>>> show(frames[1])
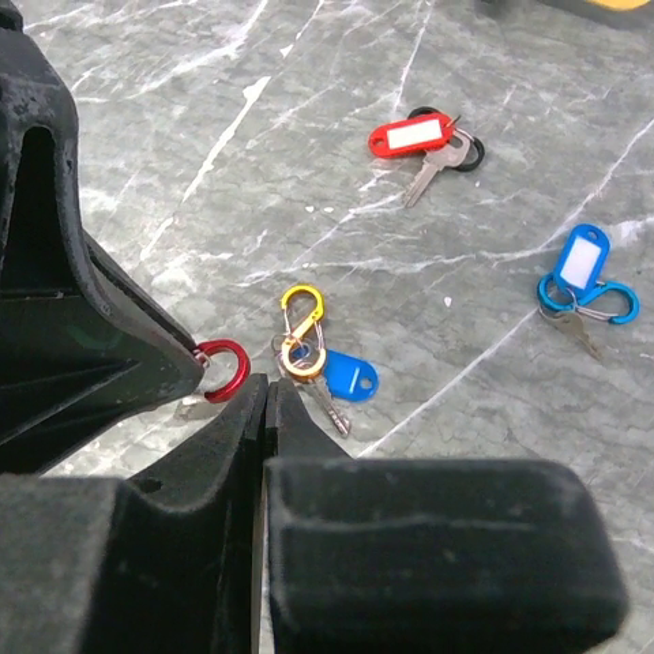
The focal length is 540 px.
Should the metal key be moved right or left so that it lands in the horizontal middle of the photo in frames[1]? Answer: left
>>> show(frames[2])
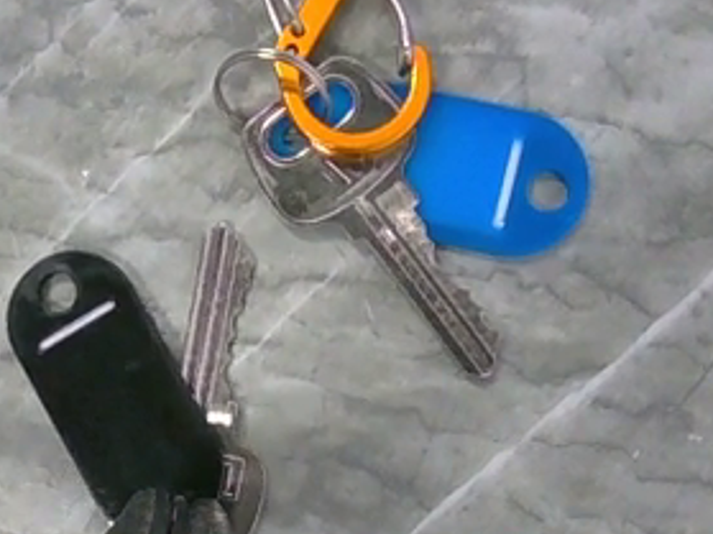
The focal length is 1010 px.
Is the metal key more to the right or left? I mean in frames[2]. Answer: left
